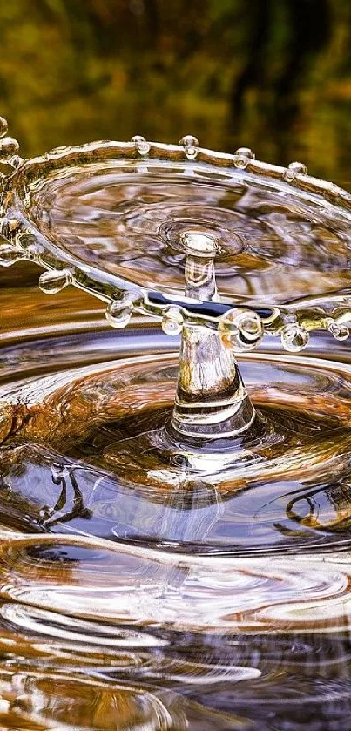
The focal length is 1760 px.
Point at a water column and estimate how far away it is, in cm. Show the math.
Pixel: (206, 359)
Edge pixels: (196, 233), (215, 437)
Size in pixels = √((215 - 196)² + (437 - 233)²) = 205 px
Real size ≈ 2.2 cm
Distance = focal length · real size / size in pixels = 1760 · 2.2 / 205 = 18.9 cm
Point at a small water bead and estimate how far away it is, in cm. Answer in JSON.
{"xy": [240, 329], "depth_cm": 15.7}
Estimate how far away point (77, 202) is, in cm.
18.4
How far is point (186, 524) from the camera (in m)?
0.169
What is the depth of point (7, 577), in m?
0.159
